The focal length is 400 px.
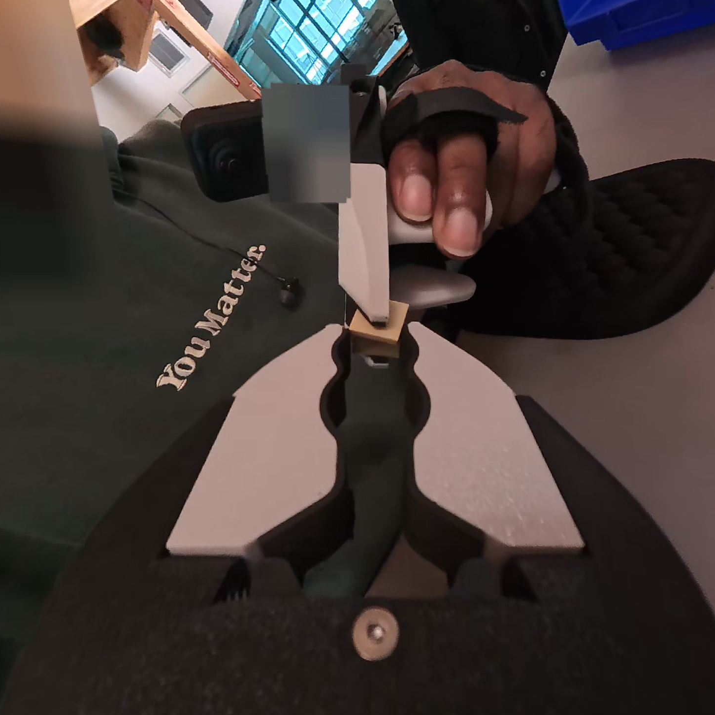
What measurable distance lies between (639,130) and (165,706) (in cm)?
40.8

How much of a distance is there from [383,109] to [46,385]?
23.3cm

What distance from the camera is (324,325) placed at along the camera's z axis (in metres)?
0.29

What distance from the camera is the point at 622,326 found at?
20.6cm

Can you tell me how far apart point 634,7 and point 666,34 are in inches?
1.59

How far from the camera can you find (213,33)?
485.0 cm

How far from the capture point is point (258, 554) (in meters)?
0.06

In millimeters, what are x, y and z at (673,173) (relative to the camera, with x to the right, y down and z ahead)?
(185, -107, 222)

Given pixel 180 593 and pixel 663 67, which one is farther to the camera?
pixel 663 67

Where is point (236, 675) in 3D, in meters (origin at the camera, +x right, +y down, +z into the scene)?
(-0.014, 0.037, 0.047)

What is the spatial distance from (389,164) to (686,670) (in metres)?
0.15

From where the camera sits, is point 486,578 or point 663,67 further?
point 663,67

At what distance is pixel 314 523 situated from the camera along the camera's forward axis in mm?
69

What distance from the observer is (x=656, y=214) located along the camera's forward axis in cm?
21.4

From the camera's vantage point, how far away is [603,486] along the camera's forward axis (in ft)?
0.23

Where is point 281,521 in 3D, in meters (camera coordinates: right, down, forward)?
(-0.012, 0.028, 0.067)

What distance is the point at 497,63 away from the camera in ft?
3.58

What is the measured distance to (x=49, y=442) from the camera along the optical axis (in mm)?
225

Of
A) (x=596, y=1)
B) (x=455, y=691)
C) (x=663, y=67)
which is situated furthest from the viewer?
(x=596, y=1)

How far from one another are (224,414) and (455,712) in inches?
2.66

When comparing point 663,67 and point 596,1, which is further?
point 596,1

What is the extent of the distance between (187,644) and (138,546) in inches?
0.84

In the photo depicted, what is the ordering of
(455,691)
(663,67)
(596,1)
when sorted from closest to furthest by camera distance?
(455,691)
(663,67)
(596,1)
